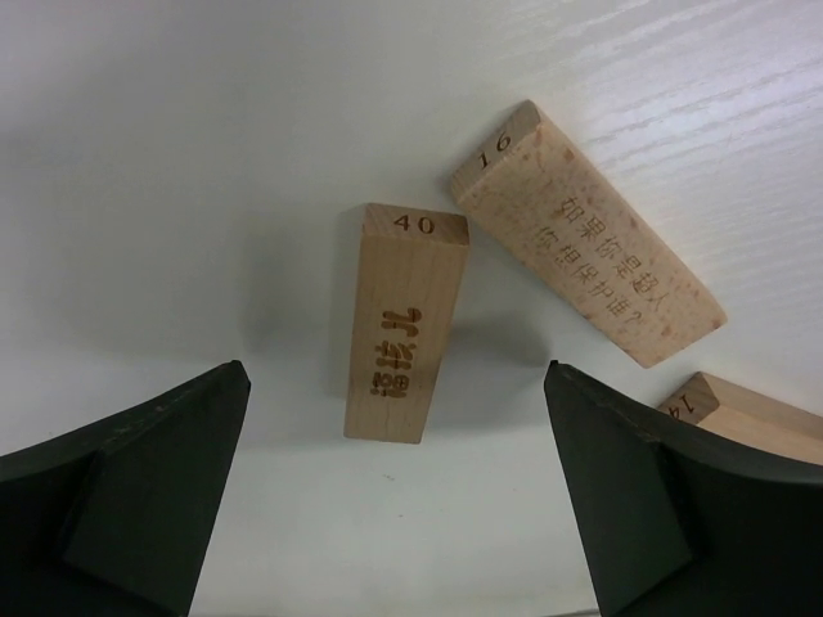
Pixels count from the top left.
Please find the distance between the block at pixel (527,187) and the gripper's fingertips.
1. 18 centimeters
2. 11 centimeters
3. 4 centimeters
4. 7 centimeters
4
